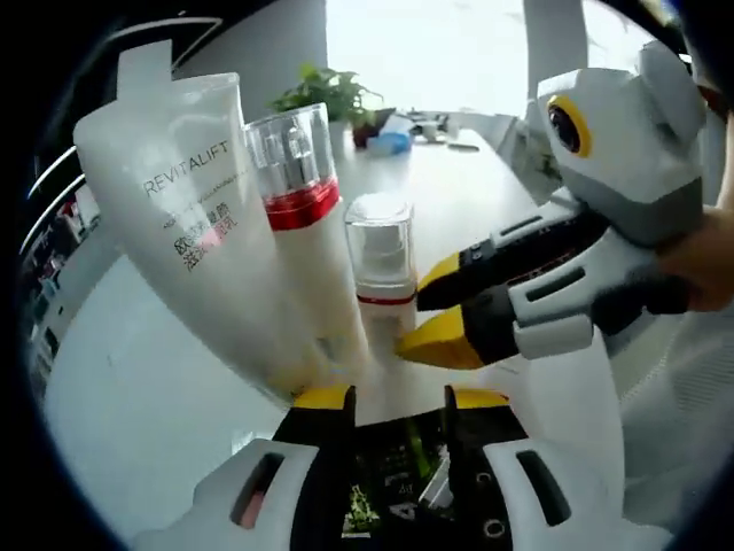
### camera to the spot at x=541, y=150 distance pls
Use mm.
Around 1439 mm.

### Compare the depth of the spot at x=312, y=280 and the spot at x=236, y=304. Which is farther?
The spot at x=312, y=280.

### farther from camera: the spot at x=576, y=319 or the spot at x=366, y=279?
The spot at x=366, y=279.

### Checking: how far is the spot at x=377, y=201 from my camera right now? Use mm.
Around 101 mm.

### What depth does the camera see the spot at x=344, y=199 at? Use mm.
Around 419 mm.

